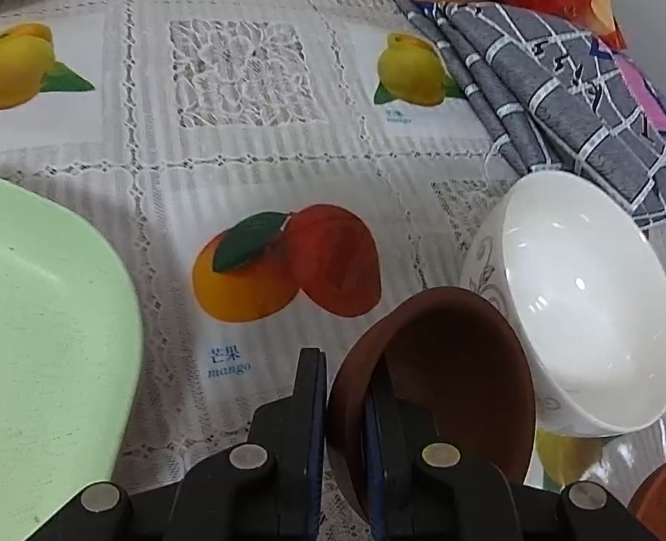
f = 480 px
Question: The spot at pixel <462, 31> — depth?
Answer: 28 centimetres

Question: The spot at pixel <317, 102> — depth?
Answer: 25 centimetres

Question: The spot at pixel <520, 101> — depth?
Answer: 26 centimetres

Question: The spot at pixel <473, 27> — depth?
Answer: 27 centimetres

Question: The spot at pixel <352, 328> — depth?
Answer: 20 centimetres

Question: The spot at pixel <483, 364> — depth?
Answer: 13 centimetres

